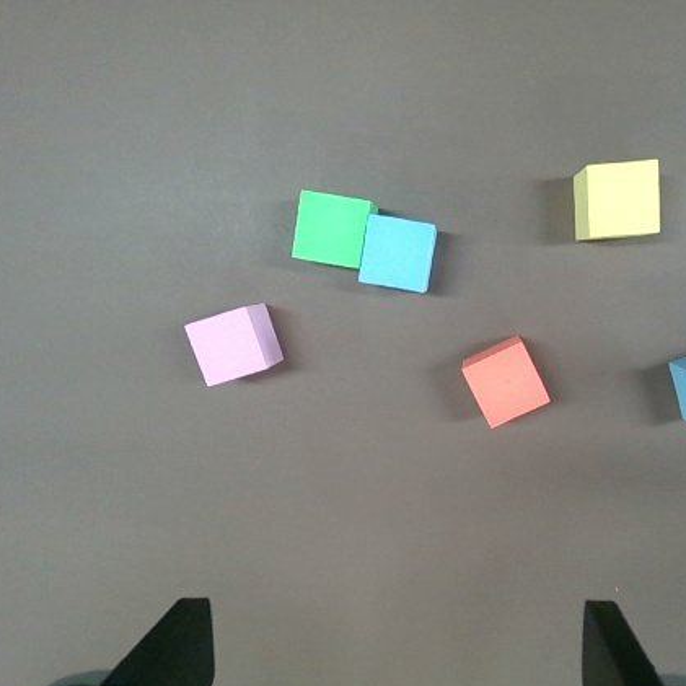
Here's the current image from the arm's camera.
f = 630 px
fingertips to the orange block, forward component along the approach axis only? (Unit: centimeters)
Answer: 41.4
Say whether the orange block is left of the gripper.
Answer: nope
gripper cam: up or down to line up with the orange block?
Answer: up
